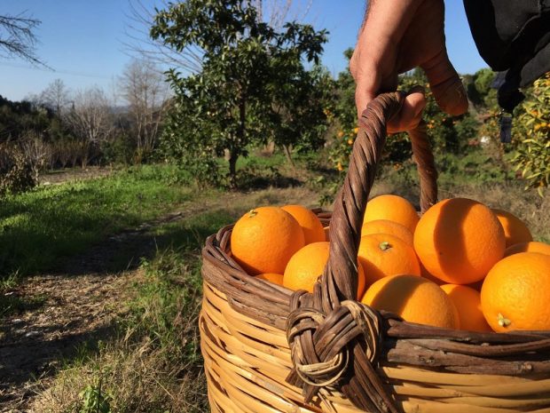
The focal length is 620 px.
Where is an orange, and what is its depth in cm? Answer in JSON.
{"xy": [412, 300], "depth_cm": 49.8}
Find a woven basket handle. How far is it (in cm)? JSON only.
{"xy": [360, 193], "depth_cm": 49.9}
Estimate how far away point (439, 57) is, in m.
0.679
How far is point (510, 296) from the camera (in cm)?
51.2
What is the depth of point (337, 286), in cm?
46.9
